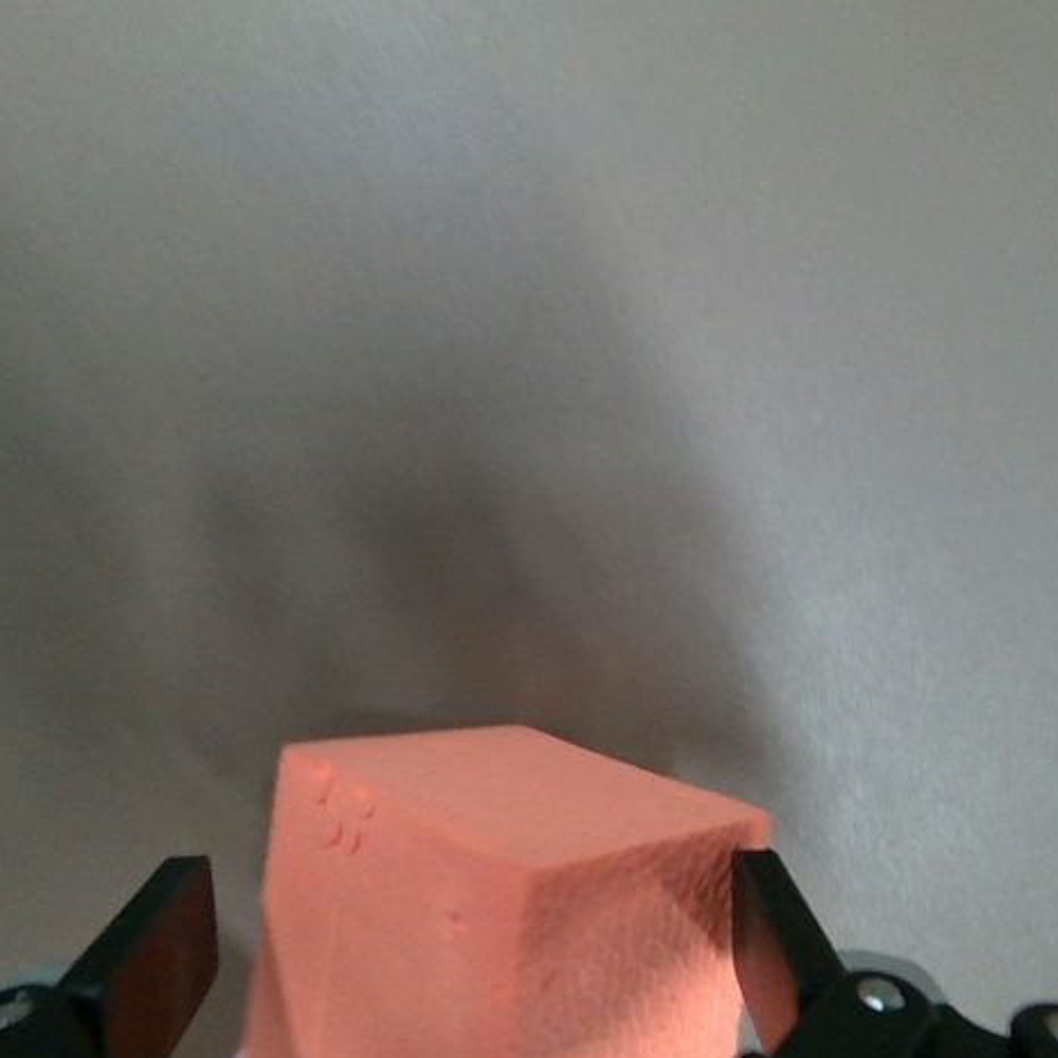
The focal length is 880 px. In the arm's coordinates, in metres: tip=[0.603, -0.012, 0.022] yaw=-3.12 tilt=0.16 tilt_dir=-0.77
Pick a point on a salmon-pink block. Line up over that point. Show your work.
Salmon-pink block: pixel (498, 909)
Spot straight below the gripper: (474, 868)
Gap right in the picture ≈ 0.011 m
Gap up in the picture ≈ 0.012 m (measured in the arm's xy plane; from this camera angle, the point appears below the landing spot)
Picture right, in the arm's axes = (cos(yaw), sin(yaw)) = (cos(-3.12), sin(-3.12)) = (-1.000, -0.022)
Picture up, in the arm's axes = (-sin(yaw), cos(yaw)) = (0.022, -1.000)
Move = gap right · picture right + gap up · picture up = 0.011 · (-1.000, -0.022) + 0.012 · (0.022, -1.000) = (-0.011, -0.012) m
Target = tip + move = (0.603, -0.012) + (-0.011, -0.012) = (0.592, -0.024) m
Distance to move = √((-0.011)² + (-0.012)²) = 0.016 m
Lined up before moving (within 0.02 m)? 0.016 < 0.02, so yes
